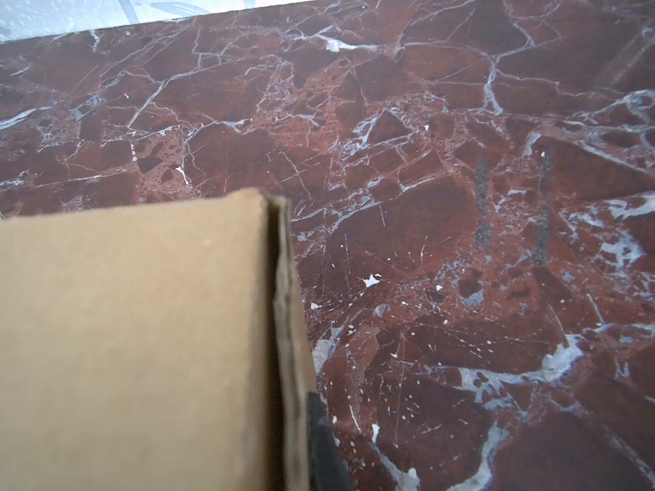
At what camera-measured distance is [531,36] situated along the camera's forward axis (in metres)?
0.346

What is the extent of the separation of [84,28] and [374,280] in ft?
2.013

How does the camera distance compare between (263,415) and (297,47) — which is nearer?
(263,415)

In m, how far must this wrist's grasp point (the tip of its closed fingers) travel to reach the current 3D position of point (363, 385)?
0.122

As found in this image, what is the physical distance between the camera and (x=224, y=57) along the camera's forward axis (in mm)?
360

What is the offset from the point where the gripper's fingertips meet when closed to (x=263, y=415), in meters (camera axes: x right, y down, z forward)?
(-0.012, 0.006, 0.002)

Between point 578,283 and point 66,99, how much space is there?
599 mm

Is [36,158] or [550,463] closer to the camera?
[550,463]

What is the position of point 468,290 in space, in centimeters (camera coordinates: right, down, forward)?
(10.8, 3.3, 23.0)

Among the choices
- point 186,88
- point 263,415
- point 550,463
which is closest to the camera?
point 263,415

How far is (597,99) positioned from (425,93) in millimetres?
158

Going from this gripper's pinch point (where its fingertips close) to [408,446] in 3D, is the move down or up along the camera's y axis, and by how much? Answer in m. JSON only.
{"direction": "down", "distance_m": 0.072}

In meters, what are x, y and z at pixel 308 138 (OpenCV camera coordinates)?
(-0.022, -0.107, 0.298)

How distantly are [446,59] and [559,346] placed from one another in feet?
0.965

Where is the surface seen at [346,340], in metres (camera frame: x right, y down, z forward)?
(0.013, 0.068, 0.215)

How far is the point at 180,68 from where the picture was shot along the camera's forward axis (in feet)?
1.166

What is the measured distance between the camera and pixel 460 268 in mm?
237

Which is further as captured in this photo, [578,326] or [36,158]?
[36,158]

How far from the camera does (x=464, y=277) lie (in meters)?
0.234

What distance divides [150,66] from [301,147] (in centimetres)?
27.0

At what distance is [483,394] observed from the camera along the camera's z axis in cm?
20.1

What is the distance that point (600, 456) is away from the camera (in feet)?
0.617

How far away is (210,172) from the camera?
28.3 cm

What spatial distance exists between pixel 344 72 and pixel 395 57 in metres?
0.063

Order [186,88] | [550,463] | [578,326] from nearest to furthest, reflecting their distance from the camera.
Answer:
1. [550,463]
2. [578,326]
3. [186,88]

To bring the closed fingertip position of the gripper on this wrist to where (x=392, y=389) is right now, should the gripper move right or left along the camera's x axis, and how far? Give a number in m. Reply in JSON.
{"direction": "right", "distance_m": 0.056}

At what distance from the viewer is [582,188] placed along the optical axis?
0.867 ft
